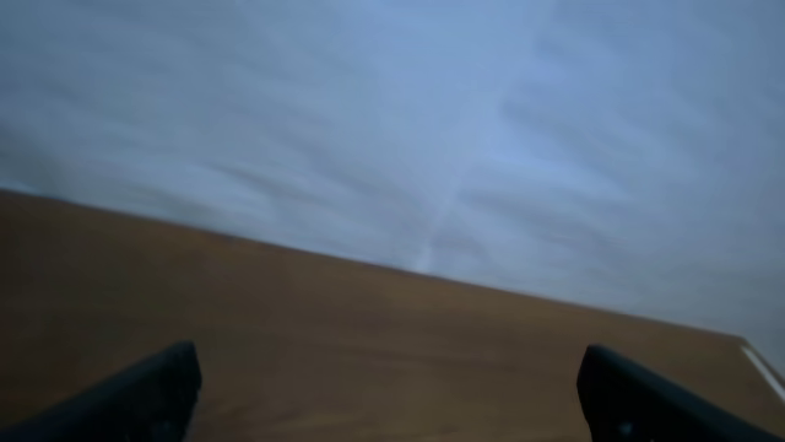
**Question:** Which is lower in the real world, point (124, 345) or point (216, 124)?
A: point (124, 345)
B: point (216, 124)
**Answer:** A: point (124, 345)

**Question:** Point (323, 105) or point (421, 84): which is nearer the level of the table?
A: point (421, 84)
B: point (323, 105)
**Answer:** B: point (323, 105)

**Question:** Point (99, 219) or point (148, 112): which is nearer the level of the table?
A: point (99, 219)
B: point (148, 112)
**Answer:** A: point (99, 219)

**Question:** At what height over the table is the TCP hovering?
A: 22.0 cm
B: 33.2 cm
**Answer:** B: 33.2 cm

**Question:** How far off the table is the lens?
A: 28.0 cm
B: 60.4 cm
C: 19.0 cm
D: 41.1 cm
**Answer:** D: 41.1 cm

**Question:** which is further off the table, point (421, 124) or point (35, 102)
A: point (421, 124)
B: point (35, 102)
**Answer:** A: point (421, 124)

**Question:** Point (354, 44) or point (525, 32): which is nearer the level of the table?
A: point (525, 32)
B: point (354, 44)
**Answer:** B: point (354, 44)

